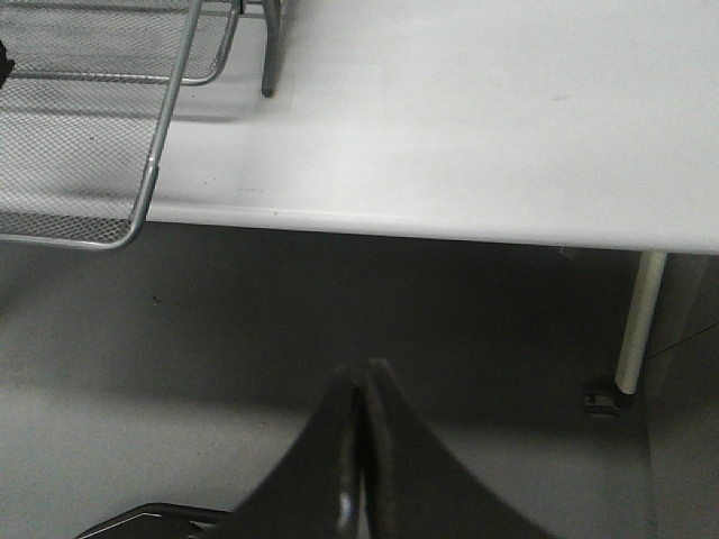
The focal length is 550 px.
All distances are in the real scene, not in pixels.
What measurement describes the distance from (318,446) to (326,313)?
110.3 cm

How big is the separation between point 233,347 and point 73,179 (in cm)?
75.4

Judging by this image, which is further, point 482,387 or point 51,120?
point 482,387

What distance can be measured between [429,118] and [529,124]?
3.18 inches

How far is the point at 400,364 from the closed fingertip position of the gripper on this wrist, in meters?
1.034

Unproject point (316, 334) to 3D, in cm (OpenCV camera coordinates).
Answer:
(-8.4, 16.3, 116.4)

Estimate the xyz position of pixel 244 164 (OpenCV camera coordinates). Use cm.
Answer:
(-9.1, -7.5, 45.2)

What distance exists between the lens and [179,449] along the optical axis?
1.090 meters

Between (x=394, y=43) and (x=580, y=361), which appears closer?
(x=394, y=43)

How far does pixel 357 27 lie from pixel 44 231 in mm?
317

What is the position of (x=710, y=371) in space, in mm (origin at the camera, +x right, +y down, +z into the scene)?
(477, 154, 751)

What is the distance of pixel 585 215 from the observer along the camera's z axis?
41.8 centimetres

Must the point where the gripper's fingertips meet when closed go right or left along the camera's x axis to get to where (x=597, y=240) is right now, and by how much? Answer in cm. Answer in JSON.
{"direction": "right", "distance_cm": 17.6}

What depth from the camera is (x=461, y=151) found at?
0.447 metres

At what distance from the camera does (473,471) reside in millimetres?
1040

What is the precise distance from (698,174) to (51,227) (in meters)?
0.462

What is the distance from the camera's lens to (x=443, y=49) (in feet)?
1.605

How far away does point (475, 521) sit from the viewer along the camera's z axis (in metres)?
0.061

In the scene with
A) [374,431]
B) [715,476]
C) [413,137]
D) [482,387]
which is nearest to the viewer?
[374,431]

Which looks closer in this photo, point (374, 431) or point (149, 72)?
point (374, 431)

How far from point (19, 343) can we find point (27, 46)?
0.890 metres

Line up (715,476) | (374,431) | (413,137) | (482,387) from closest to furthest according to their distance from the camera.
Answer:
(374,431)
(413,137)
(715,476)
(482,387)

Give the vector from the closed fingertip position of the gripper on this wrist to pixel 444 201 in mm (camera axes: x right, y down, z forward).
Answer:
(66, -75, 313)

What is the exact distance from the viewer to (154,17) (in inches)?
19.98

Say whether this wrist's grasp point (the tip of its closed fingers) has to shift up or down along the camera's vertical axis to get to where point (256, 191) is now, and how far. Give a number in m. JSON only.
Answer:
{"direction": "up", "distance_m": 0.084}

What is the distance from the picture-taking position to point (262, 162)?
0.452 metres

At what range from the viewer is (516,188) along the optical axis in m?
0.431
